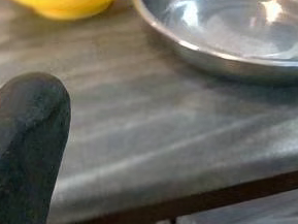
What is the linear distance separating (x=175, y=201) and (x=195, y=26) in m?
0.128

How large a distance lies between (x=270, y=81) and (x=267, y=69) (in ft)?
0.053

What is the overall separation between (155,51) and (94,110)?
61 millimetres

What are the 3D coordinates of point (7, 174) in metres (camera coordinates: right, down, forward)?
(-0.022, 0.009, 0.068)

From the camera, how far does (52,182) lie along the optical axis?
0.314 ft

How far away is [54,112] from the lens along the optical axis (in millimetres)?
90

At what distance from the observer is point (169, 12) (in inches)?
10.95

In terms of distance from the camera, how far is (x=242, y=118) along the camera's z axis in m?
0.220

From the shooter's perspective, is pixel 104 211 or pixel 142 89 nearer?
pixel 104 211

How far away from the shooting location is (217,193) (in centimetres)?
20.5

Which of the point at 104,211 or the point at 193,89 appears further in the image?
the point at 193,89

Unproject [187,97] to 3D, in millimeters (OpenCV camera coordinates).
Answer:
(21, -8, 231)

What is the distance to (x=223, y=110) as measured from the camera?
224 mm

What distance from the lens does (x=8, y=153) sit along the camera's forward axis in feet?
0.227

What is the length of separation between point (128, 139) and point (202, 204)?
0.156 ft

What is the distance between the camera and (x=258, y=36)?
276 millimetres

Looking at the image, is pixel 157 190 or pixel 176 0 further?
pixel 176 0
